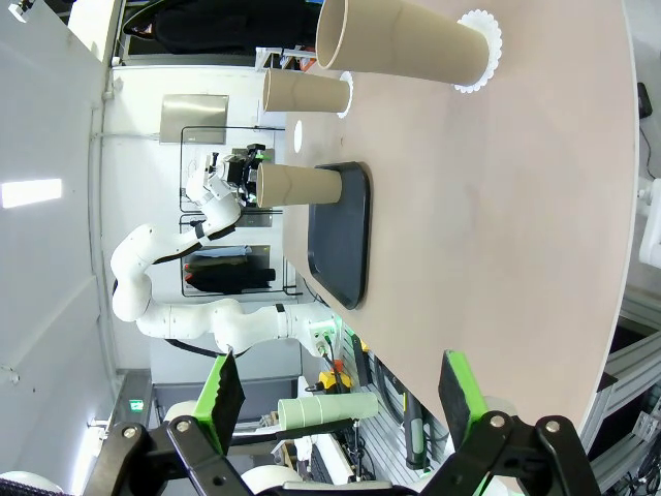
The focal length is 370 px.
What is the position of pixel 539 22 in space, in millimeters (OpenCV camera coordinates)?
(181, -207, 245)

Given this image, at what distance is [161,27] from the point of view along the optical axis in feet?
6.226

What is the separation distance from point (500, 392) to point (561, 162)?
0.218 meters

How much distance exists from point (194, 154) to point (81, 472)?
12.104ft

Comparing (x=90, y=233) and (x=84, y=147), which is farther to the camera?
(x=90, y=233)

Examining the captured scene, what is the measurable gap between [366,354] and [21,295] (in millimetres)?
2527

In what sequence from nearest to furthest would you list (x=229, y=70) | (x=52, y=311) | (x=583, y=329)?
(x=583, y=329)
(x=52, y=311)
(x=229, y=70)

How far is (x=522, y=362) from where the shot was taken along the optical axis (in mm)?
300

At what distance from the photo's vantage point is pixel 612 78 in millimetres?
191

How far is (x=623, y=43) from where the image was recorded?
0.174 metres

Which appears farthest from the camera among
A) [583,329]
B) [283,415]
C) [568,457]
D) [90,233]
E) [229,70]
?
[229,70]

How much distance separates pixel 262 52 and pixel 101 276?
3093mm

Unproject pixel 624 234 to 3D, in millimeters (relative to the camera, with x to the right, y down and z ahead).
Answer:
(201, -17, 202)

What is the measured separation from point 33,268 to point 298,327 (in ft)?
8.004

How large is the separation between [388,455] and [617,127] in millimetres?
894

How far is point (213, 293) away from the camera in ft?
14.583

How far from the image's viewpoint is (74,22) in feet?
9.155

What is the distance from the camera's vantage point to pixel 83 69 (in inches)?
108.68

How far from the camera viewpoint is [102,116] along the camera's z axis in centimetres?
359.9

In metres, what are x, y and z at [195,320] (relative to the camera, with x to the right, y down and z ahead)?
(-0.423, 0.191, 1.096)

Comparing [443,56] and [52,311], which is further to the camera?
[52,311]

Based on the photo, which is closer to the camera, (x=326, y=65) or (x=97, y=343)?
(x=326, y=65)

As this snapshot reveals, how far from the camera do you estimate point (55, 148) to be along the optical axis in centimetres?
248.5
